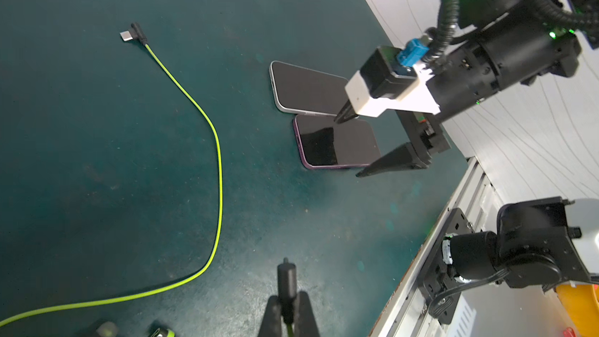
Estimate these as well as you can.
**Does the purple-edged phone sit on the left-hand side of the gripper in this picture? (Y/N)**
N

**Would the gripper still be short of the purple-edged phone after advancing 10 cm in the direction it points? (Y/N)**
Y

